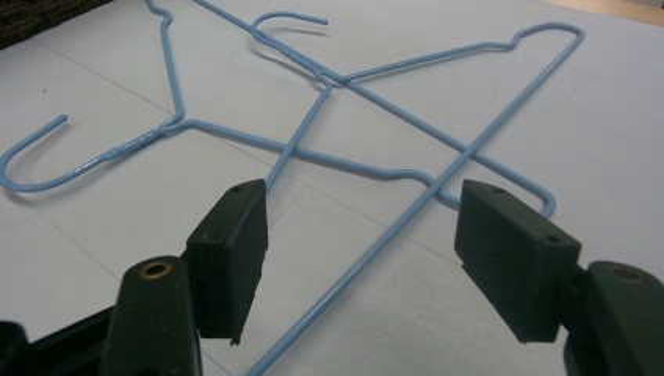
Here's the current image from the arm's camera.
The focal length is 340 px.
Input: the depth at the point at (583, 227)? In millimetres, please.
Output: It's 170 mm away.
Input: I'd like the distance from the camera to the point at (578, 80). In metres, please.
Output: Somewhere near 0.245 m.
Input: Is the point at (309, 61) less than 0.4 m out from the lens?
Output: yes
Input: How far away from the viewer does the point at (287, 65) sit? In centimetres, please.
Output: Around 25.9 cm.
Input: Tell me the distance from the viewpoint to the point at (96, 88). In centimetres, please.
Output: 24.2 cm or so.
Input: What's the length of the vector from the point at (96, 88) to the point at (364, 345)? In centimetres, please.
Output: It comes to 25.0 cm.
